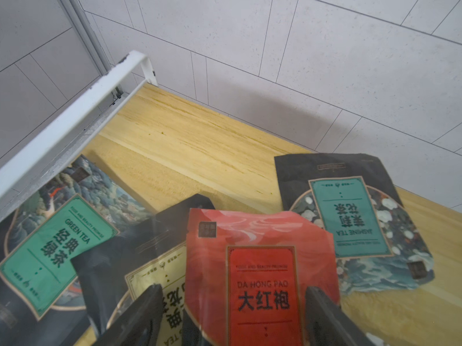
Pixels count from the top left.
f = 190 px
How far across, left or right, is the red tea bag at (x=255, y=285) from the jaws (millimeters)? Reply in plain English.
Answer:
Estimate: 9mm to the right.
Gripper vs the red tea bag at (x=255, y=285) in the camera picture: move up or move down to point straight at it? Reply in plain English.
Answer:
Up, in the camera frame.
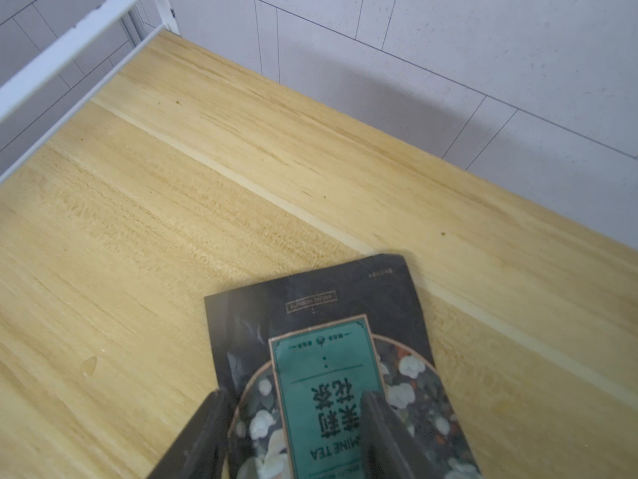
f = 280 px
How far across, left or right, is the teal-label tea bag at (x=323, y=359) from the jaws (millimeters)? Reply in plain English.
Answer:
Estimate: 10mm to the right.
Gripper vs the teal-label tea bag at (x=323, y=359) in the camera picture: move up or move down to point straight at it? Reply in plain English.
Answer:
Up, in the camera frame.
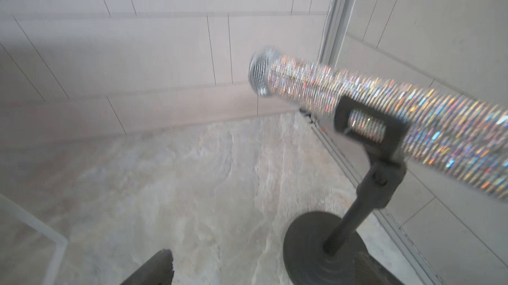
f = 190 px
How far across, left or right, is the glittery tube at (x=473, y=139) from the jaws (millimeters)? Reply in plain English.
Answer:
Estimate: 104mm to the right.
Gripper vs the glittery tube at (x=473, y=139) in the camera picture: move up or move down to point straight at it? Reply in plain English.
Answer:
Up, in the camera frame.
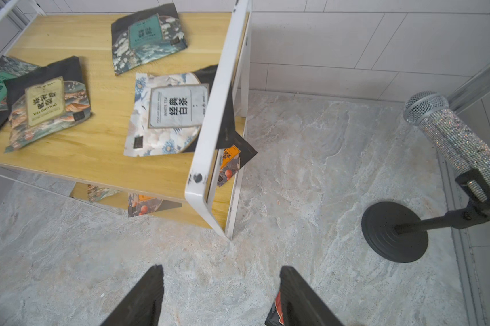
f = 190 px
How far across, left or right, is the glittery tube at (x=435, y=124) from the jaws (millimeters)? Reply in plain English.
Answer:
Estimate: 308mm to the right.
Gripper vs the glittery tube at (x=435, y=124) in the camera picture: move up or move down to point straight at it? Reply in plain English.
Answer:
Up, in the camera frame.
